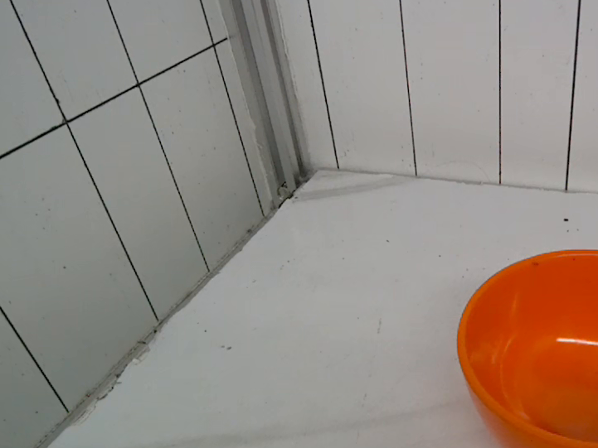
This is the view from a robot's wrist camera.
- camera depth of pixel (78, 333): 38.3 cm
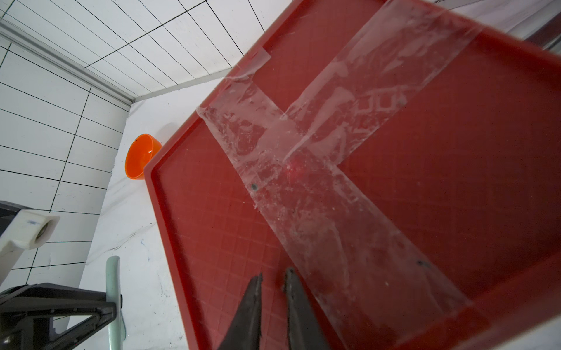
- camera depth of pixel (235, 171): 14.0 cm
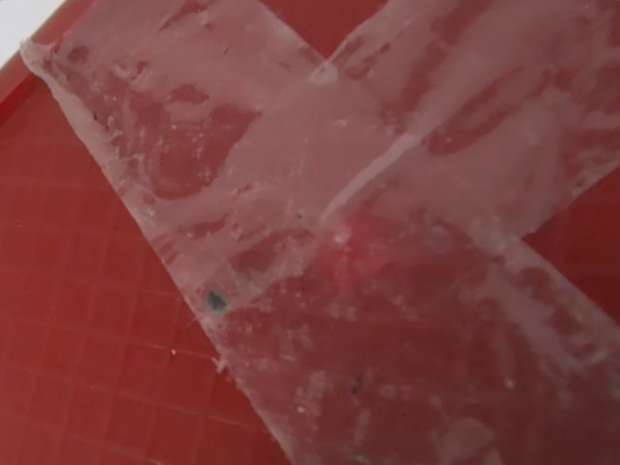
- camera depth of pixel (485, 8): 11.9 cm
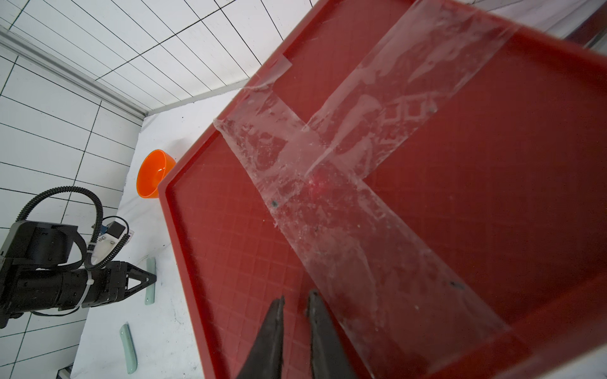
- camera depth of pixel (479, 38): 10.4 cm
